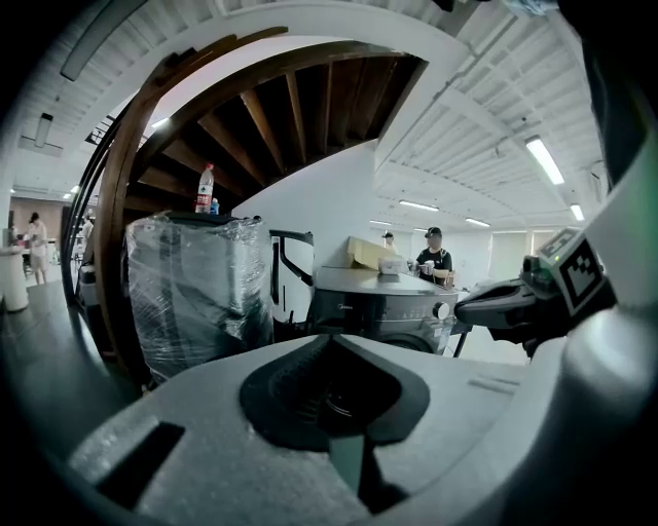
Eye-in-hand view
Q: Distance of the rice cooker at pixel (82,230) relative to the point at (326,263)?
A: I'd need a view that shows the rice cooker, and this one doesn't.
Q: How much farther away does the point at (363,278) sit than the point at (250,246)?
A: 139 mm, approximately.
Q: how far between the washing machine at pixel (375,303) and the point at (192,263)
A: Around 657 mm, point to point.
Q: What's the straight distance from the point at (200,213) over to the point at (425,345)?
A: Looks like 1028 mm.
